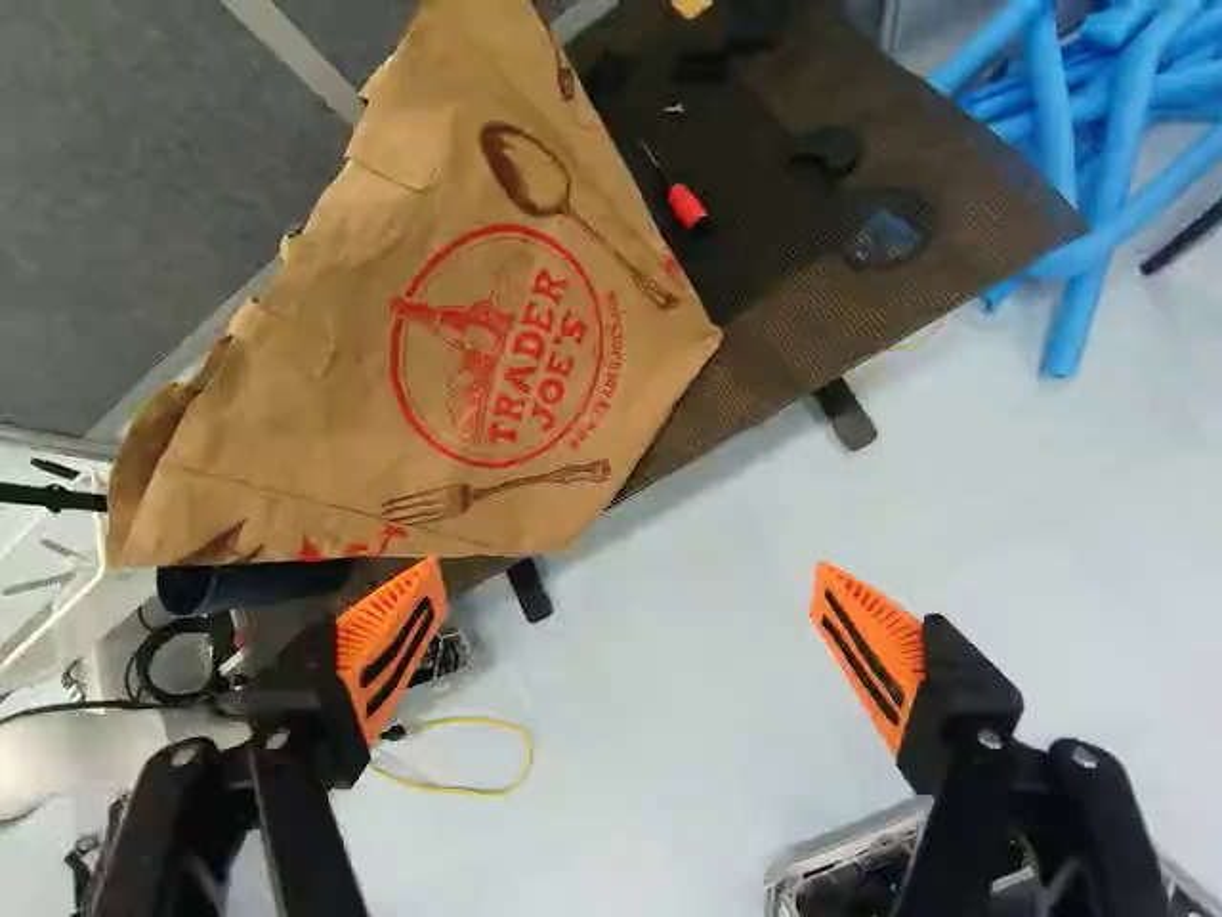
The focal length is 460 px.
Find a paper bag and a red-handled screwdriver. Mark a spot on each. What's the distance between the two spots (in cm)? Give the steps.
Paper bag: at (478, 333), depth ≈ 33.8 cm
Red-handled screwdriver: at (690, 211), depth ≈ 50.6 cm
Difference across the image ≈ 26.1 cm
Depth difference = 50.6 - 33.8 = 16.8 cm
Total distance = √(difference across the image² + depth difference²) = √(26.1² + 16.8²) = 31.0 cm
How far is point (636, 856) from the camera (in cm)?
103.0
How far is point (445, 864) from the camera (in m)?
1.18
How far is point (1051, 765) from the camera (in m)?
0.10
